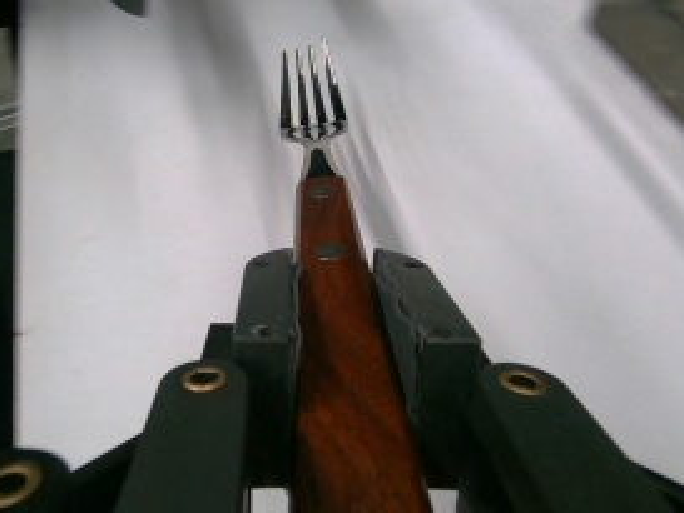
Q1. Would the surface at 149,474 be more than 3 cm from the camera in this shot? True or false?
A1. true

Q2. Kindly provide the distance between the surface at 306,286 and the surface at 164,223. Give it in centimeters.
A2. 13.5 cm

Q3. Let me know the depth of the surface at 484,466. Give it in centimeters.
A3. 7.4 cm

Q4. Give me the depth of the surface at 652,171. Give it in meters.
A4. 0.209 m

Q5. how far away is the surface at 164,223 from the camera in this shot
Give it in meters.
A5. 0.214 m

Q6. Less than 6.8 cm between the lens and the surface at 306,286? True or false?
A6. false

